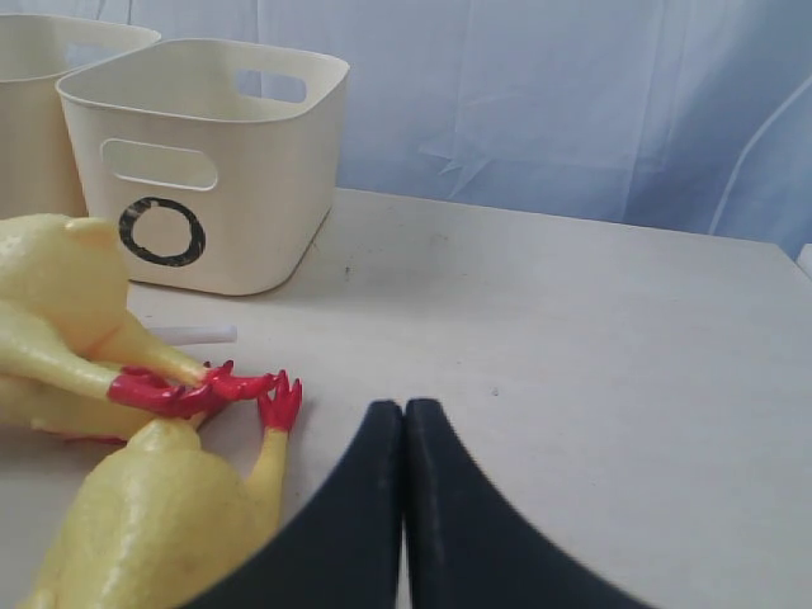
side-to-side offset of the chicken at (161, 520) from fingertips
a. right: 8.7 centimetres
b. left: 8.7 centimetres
b
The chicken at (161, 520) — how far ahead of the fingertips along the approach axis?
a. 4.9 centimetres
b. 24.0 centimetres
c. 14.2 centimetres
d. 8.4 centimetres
d
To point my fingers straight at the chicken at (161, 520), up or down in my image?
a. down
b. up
a
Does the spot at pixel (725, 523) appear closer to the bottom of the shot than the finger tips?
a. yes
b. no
a
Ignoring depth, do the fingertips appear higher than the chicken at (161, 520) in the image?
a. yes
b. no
a
